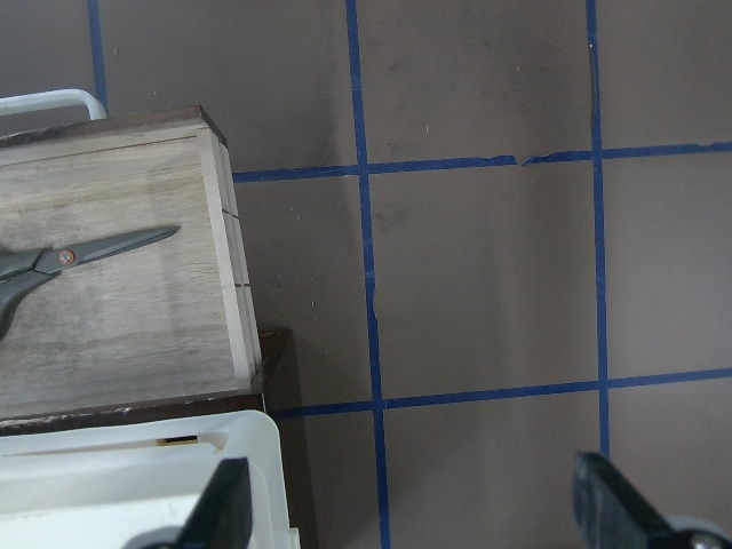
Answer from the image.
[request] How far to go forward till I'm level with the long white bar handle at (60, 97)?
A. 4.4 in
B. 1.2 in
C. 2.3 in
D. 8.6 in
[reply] D. 8.6 in
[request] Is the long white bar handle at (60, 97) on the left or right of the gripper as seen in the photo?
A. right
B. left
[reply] B. left
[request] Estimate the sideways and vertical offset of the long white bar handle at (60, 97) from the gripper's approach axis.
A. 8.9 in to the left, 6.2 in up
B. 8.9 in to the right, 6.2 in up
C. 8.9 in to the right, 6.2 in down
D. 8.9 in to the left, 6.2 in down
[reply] A. 8.9 in to the left, 6.2 in up
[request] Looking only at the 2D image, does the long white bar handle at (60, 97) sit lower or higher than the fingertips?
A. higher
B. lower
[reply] A. higher
